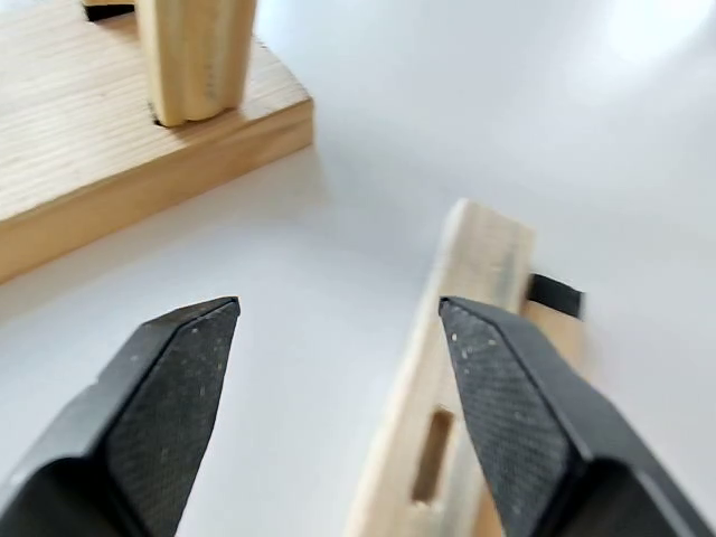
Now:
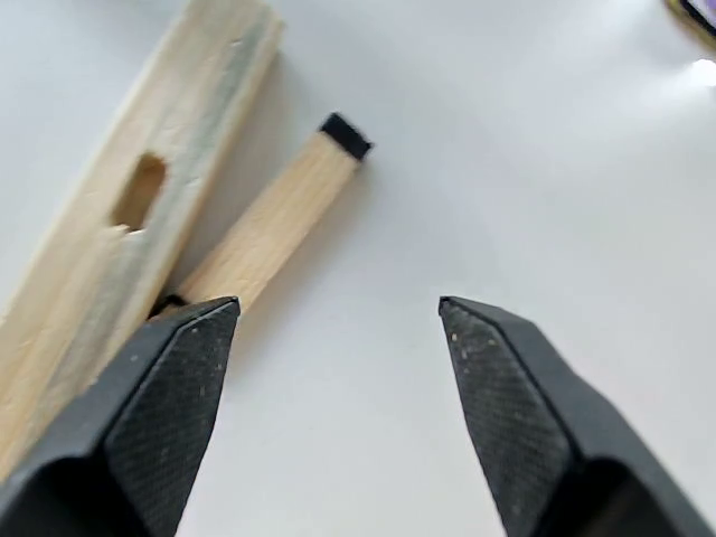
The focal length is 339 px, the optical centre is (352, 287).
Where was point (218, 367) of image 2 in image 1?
on the gripper
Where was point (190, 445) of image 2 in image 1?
on the gripper
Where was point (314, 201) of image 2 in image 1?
hidden
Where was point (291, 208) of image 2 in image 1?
hidden
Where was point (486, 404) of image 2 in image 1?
on the gripper
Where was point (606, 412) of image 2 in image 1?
on the gripper
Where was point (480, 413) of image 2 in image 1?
on the gripper
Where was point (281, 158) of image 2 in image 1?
hidden
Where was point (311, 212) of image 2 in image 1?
hidden
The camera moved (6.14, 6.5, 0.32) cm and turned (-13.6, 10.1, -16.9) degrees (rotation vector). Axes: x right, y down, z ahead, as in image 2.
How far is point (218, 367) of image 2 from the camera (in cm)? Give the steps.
Match in image 1: it moves with the camera, so can't triangulate
Depth ≈ 8.9 cm
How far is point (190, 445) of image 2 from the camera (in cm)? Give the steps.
Match in image 1: it moves with the camera, so can't triangulate
Depth ≈ 7.3 cm
